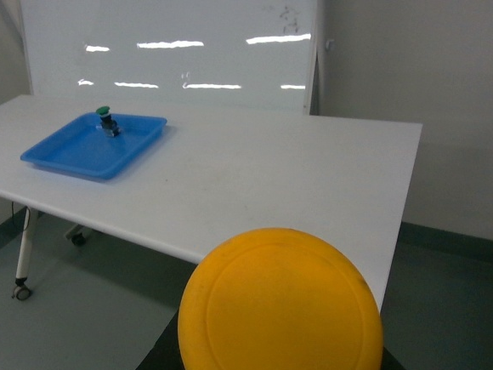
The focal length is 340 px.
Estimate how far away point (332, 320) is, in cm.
6.4
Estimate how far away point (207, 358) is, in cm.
6.1
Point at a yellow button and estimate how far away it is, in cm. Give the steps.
Pixel: (280, 319)
Opposite edges: (178, 318), (380, 318)
Size in pixels = 380 - 178 = 202 px
Actual size: about 4.0 cm
Depth = focal length * actual size / size in pixels = 340 * 4.0 / 202 = 6.7 cm
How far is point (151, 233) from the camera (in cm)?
59.7
